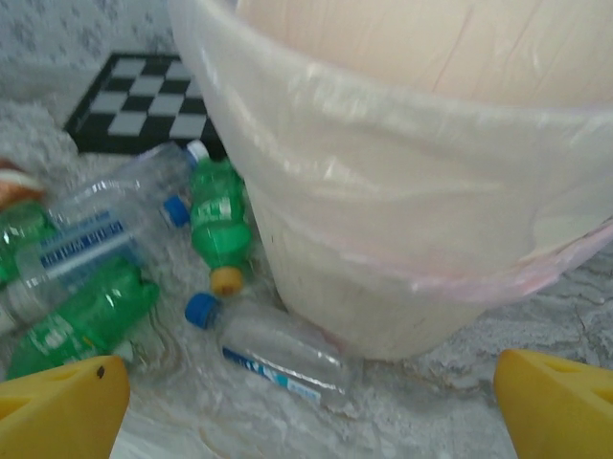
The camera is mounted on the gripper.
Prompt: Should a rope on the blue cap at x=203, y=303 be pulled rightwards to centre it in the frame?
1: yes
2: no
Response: 1

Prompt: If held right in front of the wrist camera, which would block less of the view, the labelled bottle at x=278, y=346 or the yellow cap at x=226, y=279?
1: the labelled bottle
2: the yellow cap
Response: 2

